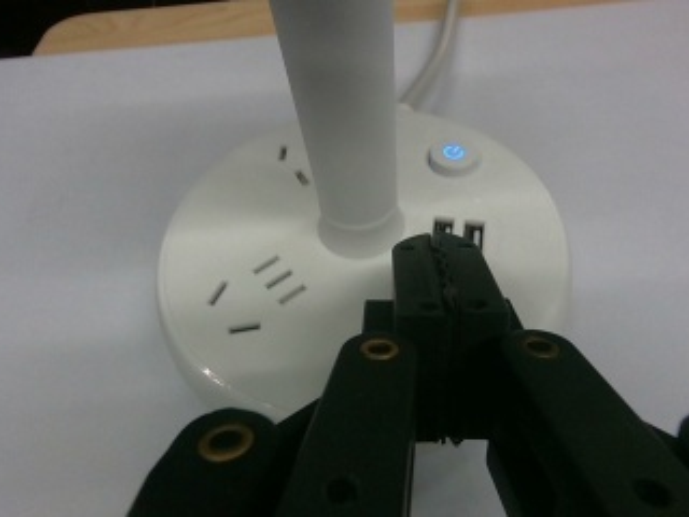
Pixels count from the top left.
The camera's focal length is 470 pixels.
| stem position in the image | (341, 106) |
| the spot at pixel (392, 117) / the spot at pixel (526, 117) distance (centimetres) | 13 |
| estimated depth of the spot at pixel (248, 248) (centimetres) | 13 |
